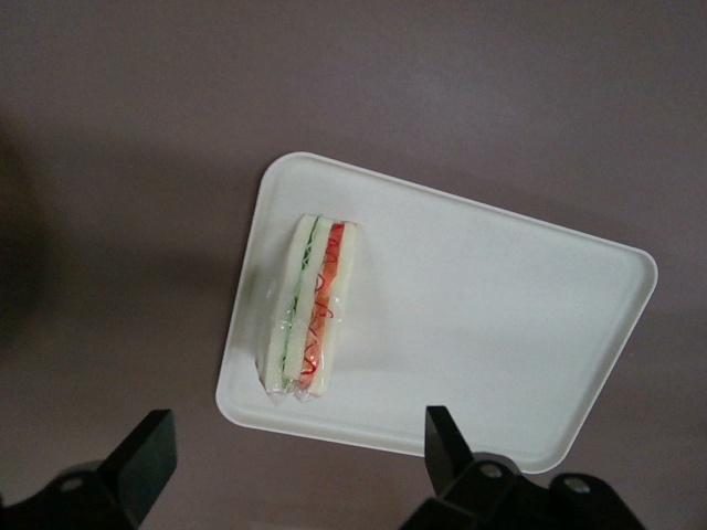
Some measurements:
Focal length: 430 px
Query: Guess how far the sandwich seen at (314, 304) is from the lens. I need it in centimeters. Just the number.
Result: 34.8
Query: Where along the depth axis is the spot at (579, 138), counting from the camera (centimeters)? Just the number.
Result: 36.3
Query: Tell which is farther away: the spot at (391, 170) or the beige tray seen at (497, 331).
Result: beige tray seen at (497, 331)
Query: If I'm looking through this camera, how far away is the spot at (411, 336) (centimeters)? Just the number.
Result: 40.8
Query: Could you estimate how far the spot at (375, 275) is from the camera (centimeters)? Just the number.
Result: 38.4
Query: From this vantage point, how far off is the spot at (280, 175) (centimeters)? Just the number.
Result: 34.9
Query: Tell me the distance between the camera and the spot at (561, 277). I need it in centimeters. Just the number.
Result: 40.3
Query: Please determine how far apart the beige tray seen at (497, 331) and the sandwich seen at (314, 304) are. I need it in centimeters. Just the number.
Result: 18.6
